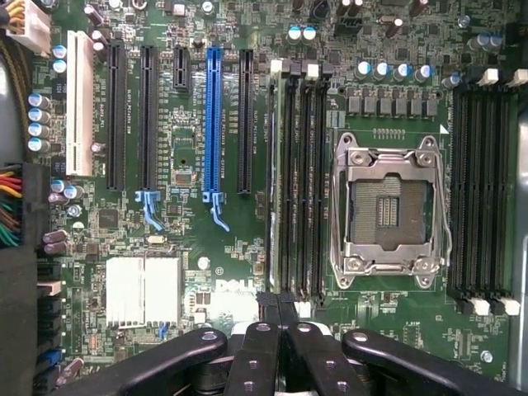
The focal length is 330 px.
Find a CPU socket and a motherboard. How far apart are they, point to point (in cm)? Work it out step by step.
CPU socket: at (389, 214), depth ≈ 21.5 cm
Motherboard: at (314, 150), depth ≈ 21.2 cm
Gap across the image ≈ 6.5 cm
Depth gap = 21.5 - 21.2 = 0.3 cm
Straight-line distance = sqrt(gap across the image^2 + depth gap^2) = sqrt(6.5^2 + 0.3^2) = 6.5 cm
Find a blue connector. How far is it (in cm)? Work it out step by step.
Location: (211, 195)
Edges: (208, 48), (216, 223)
Span in the image = sqrt((216 - 208)^2 + (223 - 48)^2) = 175 px
True span ≈ 10.8 cm
Distance = focal length * true span / span in the image = 330 * 10.8 / 175 = 20.4 cm
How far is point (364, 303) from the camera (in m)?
0.218
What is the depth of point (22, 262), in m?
0.173
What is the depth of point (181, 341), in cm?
9.6
